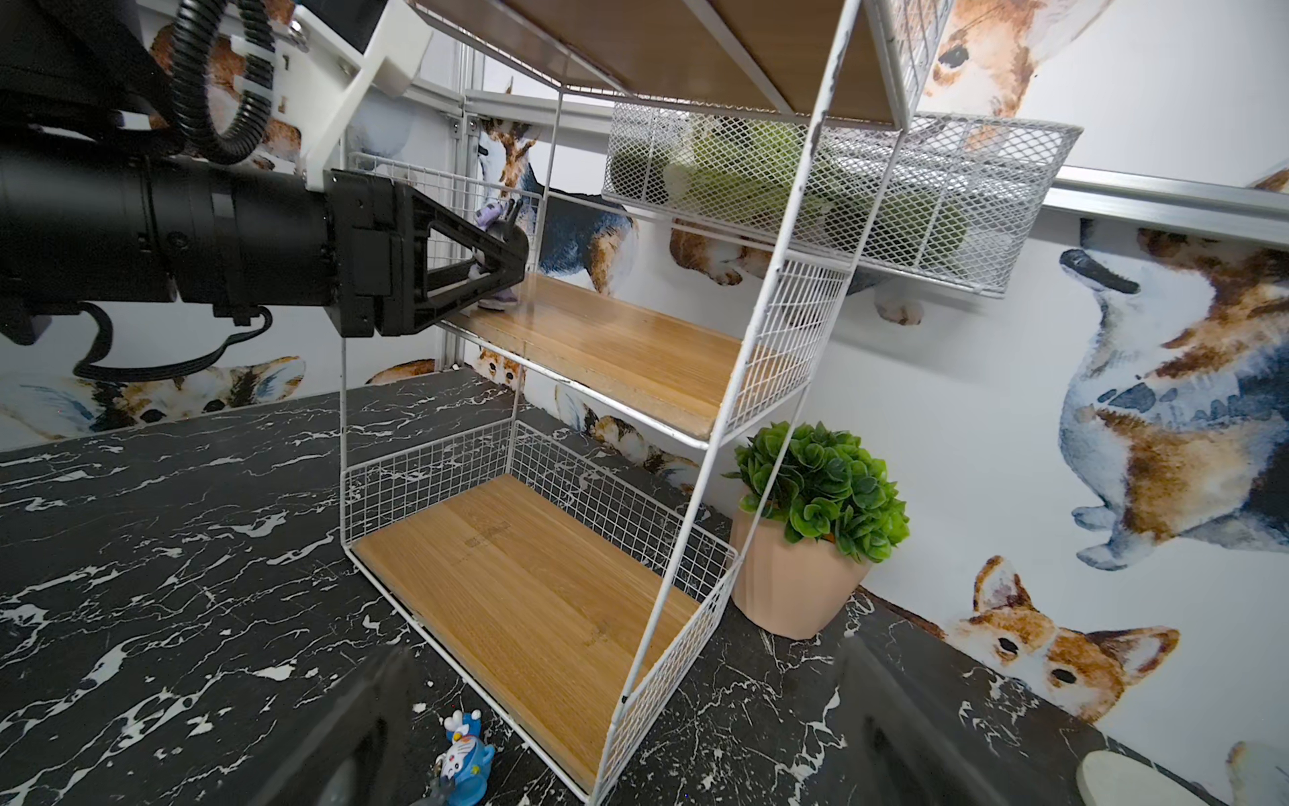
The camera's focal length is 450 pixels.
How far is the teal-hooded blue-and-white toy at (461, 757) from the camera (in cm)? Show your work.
Physical size ≈ 3.2 cm
Opposite edges: (439, 757), (493, 757)
Size in pixels = 493 − 439 = 54 px
Depth = focal length × physical size ÷ size in pixels = 450 × 3.2 ÷ 54 = 26.7 cm
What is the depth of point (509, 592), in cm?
40.5
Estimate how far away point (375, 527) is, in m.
0.454
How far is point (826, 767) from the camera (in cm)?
34.1
